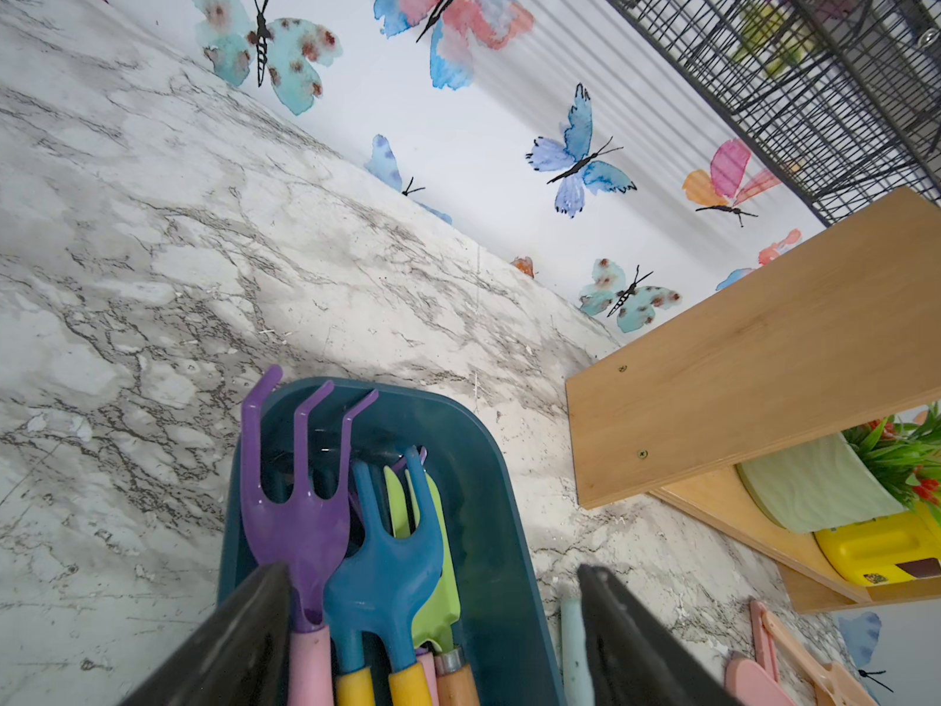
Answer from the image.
Input: my fingertips and the dark teal storage box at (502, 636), less than 10 inches apart? Yes or no?
Output: yes
